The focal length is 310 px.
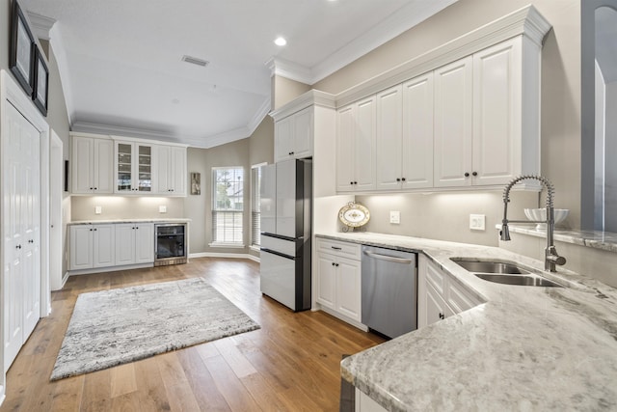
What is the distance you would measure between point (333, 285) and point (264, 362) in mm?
1139

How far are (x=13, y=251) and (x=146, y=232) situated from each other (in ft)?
12.0

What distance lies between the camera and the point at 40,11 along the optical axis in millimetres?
3057

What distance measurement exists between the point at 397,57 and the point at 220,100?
354 cm

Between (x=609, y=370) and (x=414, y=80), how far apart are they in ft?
8.40

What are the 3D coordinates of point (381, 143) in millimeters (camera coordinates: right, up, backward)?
(725, 624, -3062)

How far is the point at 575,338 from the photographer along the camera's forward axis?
0.84 m

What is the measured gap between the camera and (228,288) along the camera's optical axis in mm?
4504

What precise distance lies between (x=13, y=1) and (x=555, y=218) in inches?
161

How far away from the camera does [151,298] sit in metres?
4.01

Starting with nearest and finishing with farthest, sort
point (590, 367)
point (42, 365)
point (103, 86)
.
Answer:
point (590, 367), point (42, 365), point (103, 86)

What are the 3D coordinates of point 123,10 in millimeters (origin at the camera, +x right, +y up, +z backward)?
(-1822, 1931, -3035)

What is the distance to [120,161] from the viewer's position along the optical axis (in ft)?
19.6

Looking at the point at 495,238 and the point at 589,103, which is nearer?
the point at 589,103

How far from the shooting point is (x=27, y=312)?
9.23 ft

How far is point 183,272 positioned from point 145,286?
96 centimetres

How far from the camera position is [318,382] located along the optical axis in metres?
2.17

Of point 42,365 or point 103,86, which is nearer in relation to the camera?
point 42,365

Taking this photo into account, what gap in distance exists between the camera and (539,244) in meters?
1.91

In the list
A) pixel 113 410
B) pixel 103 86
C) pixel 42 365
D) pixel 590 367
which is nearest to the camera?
pixel 590 367

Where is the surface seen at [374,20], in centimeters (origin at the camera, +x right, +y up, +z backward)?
(69, 194, -322)

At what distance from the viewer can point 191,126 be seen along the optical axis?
21.6 ft

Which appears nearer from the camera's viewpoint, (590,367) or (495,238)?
(590,367)
